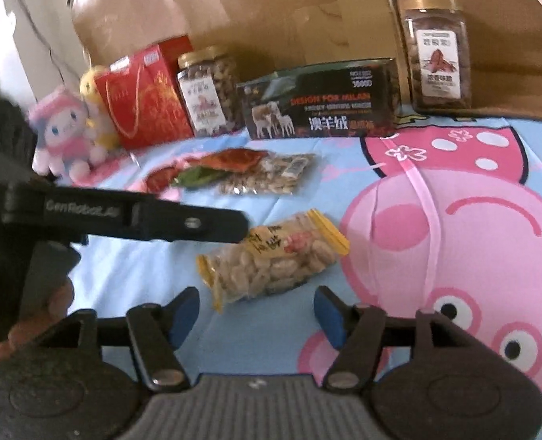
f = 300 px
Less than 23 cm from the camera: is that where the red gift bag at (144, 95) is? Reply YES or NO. NO
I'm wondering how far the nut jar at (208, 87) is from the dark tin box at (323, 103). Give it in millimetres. They're about 213 mm apart.
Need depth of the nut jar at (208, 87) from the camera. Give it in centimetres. Depth: 43.8 cm.
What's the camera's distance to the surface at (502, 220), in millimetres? The depth is 160 mm.
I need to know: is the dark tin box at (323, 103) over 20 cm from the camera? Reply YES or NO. YES
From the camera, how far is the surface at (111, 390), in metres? It's roughly 0.046 m from the lens.
